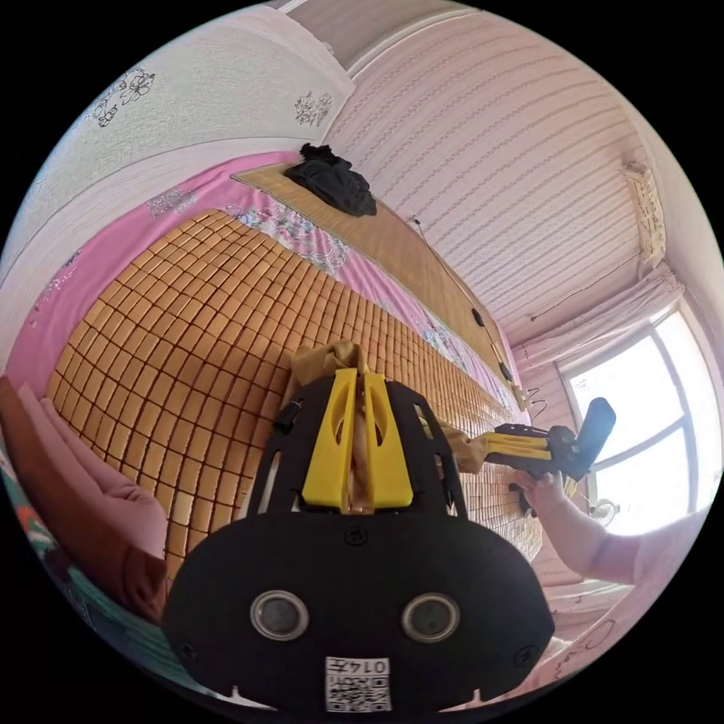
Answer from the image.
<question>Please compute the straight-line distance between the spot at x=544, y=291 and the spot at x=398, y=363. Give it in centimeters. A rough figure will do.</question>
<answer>199 centimeters.</answer>
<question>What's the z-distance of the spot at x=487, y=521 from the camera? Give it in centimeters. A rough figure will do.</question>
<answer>60 centimeters.</answer>
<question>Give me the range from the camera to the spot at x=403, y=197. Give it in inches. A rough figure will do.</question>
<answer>48 inches.</answer>
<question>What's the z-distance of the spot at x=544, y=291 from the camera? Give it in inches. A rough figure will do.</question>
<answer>59 inches.</answer>
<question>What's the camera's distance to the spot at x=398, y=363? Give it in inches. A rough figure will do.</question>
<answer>23 inches.</answer>
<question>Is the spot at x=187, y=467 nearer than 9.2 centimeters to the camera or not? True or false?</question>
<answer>False.</answer>
